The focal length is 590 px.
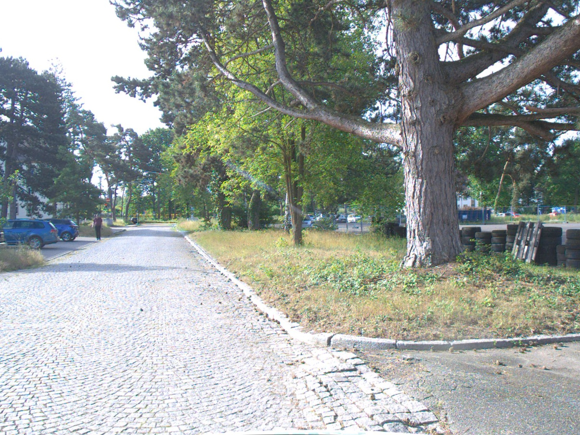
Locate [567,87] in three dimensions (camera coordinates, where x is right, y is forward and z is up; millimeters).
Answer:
(5898, 12413, 2619)

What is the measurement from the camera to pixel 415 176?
34.4ft

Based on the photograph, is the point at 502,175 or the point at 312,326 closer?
the point at 312,326

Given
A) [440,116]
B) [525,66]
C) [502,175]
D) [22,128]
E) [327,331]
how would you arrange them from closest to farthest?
[327,331] < [525,66] < [440,116] < [502,175] < [22,128]

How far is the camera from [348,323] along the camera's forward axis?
7328mm

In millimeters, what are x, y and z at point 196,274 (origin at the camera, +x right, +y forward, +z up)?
(-2539, 15897, -1482)

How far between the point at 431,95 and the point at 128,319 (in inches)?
247

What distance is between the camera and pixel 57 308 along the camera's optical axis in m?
10.0

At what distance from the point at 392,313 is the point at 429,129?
4165mm

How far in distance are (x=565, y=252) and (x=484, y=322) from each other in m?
9.93

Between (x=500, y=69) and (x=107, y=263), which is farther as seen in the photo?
(x=107, y=263)

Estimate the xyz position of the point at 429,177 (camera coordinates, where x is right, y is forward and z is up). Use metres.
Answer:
(2.46, 10.35, 0.67)

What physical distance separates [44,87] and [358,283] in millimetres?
55281

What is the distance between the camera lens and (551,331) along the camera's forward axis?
6.96 metres

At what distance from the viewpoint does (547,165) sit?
15.9 meters

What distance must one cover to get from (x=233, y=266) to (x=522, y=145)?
799 centimetres

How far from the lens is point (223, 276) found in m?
15.4

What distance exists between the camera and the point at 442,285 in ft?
28.3

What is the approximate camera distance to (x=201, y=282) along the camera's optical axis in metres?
13.9

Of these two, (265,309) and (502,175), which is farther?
(502,175)

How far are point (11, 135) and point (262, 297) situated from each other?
50.9m

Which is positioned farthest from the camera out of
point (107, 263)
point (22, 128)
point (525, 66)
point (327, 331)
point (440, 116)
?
point (22, 128)

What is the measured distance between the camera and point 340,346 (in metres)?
6.75
